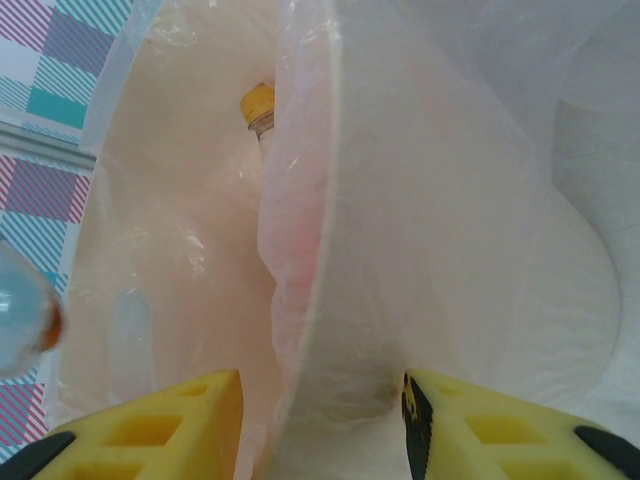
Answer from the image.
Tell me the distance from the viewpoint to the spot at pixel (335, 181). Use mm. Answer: The depth is 75 millimetres.
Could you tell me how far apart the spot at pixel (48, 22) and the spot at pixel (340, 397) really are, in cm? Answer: Looks like 48.1 centimetres.
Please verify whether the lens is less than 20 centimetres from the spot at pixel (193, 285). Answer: Nope
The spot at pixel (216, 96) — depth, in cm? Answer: It's about 26.4 centimetres away.
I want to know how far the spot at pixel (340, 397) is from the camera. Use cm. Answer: The camera is 8.0 centimetres from the spot at pixel (340, 397).
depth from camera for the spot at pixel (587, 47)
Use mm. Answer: Estimated at 323 millimetres.
